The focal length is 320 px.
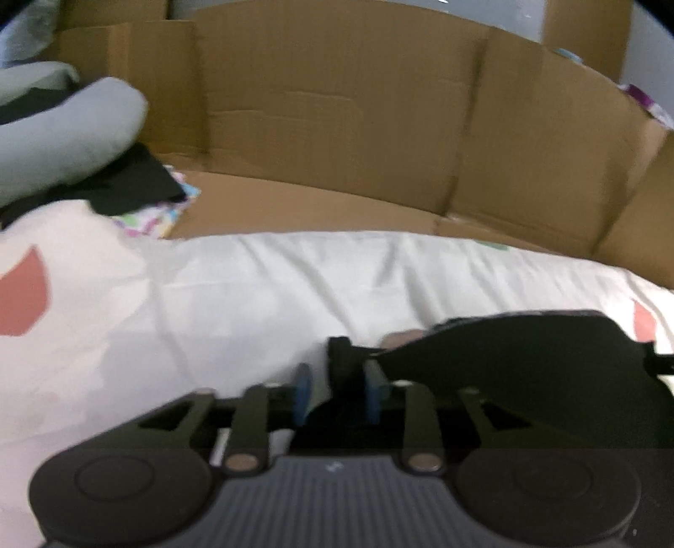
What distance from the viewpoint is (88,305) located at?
5.97 inches

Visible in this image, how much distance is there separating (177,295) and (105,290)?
0.182 feet

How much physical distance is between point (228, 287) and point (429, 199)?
23.3 centimetres

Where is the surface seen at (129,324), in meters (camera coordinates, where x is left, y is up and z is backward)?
(0.135, -0.017, -0.163)

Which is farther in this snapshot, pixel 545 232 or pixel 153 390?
pixel 545 232

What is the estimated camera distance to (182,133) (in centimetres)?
31.6

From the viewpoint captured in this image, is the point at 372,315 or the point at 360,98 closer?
the point at 372,315

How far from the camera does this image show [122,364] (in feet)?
0.47

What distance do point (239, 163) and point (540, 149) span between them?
34.1cm

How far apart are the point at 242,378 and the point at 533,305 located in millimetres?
223

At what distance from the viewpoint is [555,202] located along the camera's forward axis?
0.27m

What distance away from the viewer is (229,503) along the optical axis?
0.04 m

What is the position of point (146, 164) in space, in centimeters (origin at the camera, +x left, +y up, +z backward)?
(20.3, 13.9, -25.4)

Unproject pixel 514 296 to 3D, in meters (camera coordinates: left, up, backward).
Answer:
(-0.142, 0.000, -0.220)

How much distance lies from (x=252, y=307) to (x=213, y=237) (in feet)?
0.28

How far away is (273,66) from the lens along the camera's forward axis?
243 mm

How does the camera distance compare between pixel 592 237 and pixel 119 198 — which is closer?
pixel 119 198

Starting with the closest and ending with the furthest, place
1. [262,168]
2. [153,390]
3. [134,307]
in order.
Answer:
[153,390], [134,307], [262,168]

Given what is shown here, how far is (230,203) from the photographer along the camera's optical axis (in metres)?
0.30

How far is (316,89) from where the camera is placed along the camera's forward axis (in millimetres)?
257

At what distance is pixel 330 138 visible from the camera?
11.57 inches

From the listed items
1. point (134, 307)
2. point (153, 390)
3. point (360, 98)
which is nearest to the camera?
point (153, 390)

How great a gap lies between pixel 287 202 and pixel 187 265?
0.480 feet
